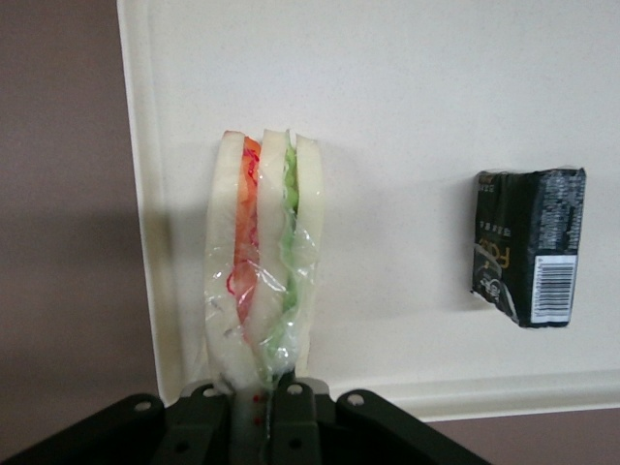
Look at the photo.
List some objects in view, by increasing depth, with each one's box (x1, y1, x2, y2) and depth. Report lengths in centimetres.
black package: [472, 169, 586, 327], 16.7 cm
white tray: [118, 0, 620, 420], 20.4 cm

